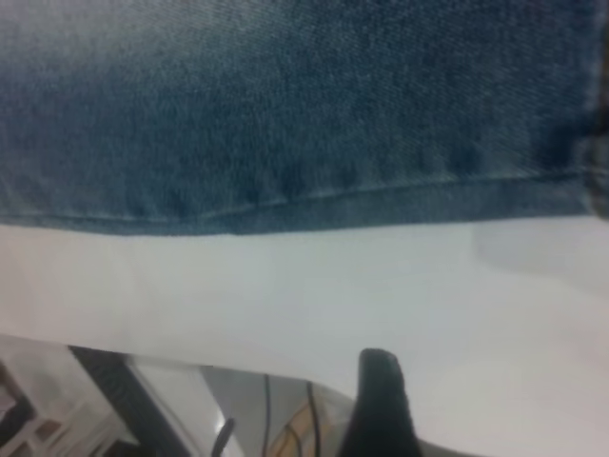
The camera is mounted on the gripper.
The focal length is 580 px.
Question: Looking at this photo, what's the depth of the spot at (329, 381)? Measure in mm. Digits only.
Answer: 228

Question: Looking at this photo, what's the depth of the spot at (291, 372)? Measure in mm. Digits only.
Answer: 237

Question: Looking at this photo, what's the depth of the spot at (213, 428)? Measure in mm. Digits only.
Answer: 1097

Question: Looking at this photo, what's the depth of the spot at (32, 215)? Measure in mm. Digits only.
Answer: 256

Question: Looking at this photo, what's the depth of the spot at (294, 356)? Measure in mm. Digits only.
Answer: 231

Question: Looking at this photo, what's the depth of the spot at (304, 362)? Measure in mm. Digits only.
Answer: 229

